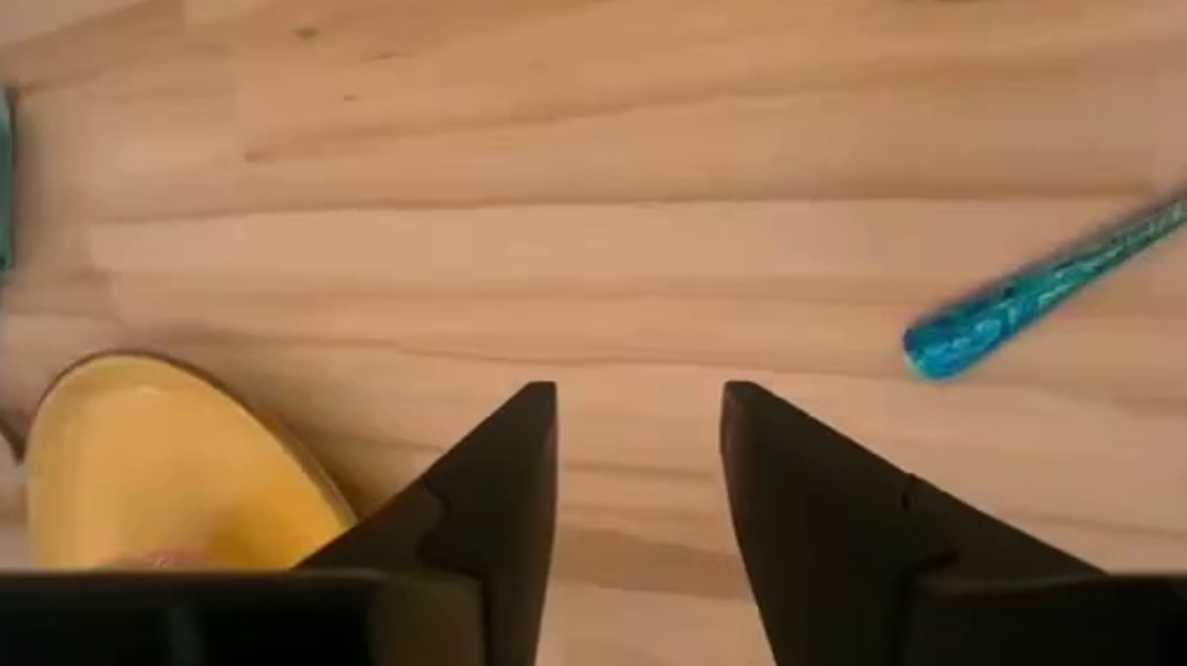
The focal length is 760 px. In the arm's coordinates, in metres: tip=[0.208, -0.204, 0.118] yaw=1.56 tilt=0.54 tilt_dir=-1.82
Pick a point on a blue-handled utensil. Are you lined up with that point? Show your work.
Blue-handled utensil: at (1056, 288)
Where the gripper would land: (840, 257)
Gap right in the image ≈ 0.053 m
Gap up in the image ≈ -0.001 m
Image right, in the arm's axes = (cos(yaw), sin(yaw)) = (cos(1.56), sin(1.56)) = (0.011, 1.000)
Image up, in the arm's axes = (-sin(yaw), cos(yaw)) = (-1.000, 0.011)
Move = gap right × image right + gap up × image up = 0.053 × (0.011, 1.000) + (-0.001) × (-1.000, 0.011) = (0.002, 0.053) m
New position = tip + move = (0.208, -0.204) + (0.002, 0.053) = (0.210, -0.151) m
Length of the move = √(0.002² + 0.053²) = 0.053 m
Lined up (within 0.02 m)? 0.053 ≥ 0.02, so no
